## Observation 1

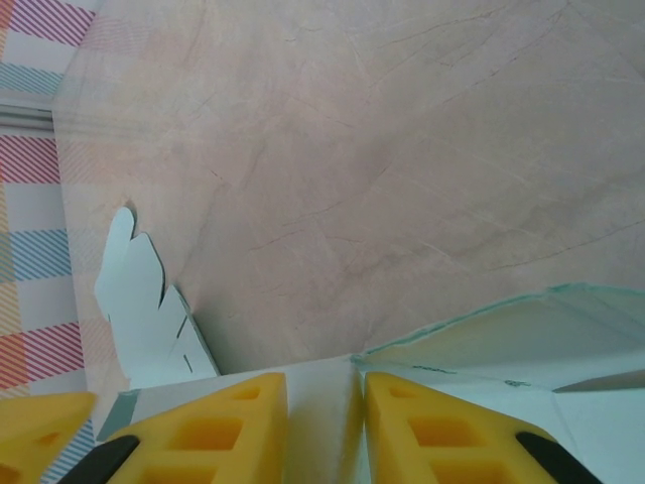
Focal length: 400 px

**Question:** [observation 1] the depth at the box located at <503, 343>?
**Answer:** 15.6 cm

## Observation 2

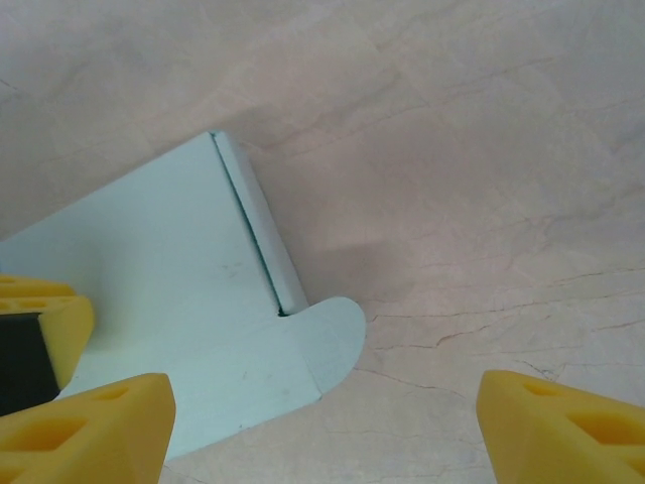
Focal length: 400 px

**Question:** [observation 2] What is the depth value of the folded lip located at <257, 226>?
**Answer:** 19.2 cm

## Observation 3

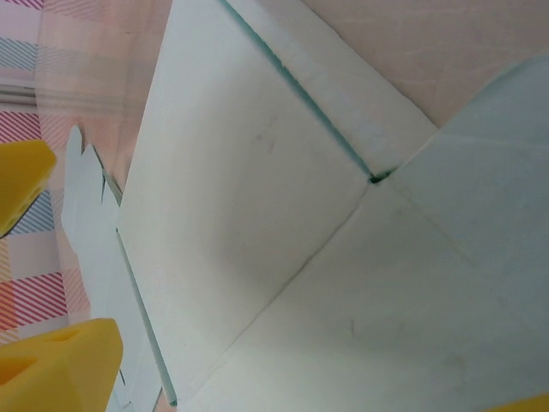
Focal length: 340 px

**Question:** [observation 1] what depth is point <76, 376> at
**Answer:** 71.4 cm

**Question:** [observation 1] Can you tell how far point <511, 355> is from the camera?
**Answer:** 15.3 cm

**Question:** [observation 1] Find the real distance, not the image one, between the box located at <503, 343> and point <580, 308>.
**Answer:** 3.0 cm

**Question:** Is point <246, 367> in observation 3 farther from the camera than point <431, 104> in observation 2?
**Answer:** no

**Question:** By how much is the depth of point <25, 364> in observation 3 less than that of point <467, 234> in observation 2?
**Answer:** 14.1 cm

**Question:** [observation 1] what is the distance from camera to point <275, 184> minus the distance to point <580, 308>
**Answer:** 12.4 cm

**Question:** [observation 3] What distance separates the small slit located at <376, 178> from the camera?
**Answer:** 8.0 cm

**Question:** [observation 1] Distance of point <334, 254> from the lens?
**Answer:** 23.1 cm

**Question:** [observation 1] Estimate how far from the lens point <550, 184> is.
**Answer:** 14.7 cm

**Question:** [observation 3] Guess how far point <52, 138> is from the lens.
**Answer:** 57.2 cm

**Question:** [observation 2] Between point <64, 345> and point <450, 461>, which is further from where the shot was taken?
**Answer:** point <450, 461>

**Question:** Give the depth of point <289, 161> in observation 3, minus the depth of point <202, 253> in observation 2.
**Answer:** -9.4 cm

